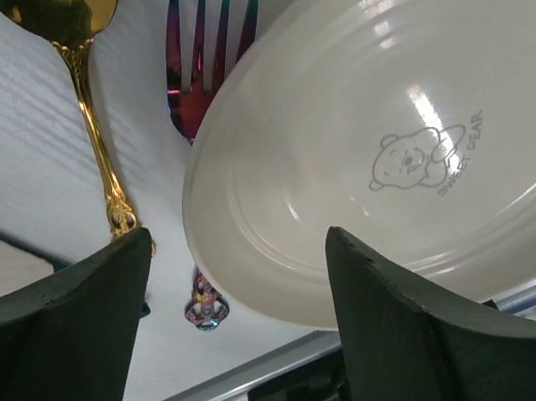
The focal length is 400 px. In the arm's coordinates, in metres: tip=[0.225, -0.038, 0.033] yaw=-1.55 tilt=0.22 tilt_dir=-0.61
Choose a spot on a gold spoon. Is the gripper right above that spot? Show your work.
Gold spoon: pixel (73, 32)
Where the gripper would land: (232, 200)
Offset right in the image ≈ -0.044 m
Offset up in the image ≈ 0.072 m
Image right, in the arm's axes = (cos(yaw), sin(yaw)) = (cos(-1.55), sin(-1.55)) = (0.021, -1.000)
Image up, in the arm's axes = (-sin(yaw), cos(yaw)) = (1.000, 0.021)
Move = offset right × image right + offset up × image up = -0.044 × (0.021, -1.000) + 0.072 × (1.000, 0.021) = (0.071, 0.046) m
Goal = tip + move = (0.225, -0.038) + (0.071, 0.046) = (0.296, 0.008) m
Length of the move = √(0.071² + 0.046²) = 0.085 m
Lined up (within 0.02 m)? 0.085 ≥ 0.02, so no
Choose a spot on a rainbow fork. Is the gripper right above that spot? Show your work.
Rainbow fork: pixel (201, 52)
Where the gripper would land: (232, 200)
Offset right in the image ≈ -0.009 m
Offset up in the image ≈ 0.061 m
Image right, in the arm's axes = (cos(yaw), sin(yaw)) = (cos(-1.55), sin(-1.55)) = (0.021, -1.000)
Image up, in the arm's axes = (-sin(yaw), cos(yaw)) = (1.000, 0.021)
Move = offset right × image right + offset up × image up = -0.009 × (0.021, -1.000) + 0.061 × (1.000, 0.021) = (0.061, 0.010) m
Goal = tip + move = (0.225, -0.038) + (0.061, 0.010) = (0.286, -0.028) m
Length of the move = √(0.061² + 0.010²) = 0.062 m
Lined up (within 0.02 m)? 0.062 ≥ 0.02, so no
